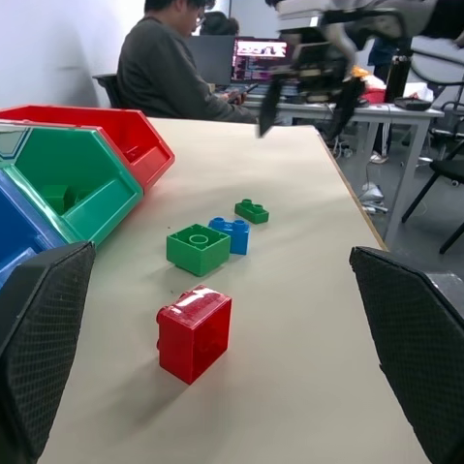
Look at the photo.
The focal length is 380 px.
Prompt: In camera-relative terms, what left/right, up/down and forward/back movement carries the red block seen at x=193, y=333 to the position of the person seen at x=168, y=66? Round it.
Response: 0.07 m left, 0.50 m up, 0.87 m forward

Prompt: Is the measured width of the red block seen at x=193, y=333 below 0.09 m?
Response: yep

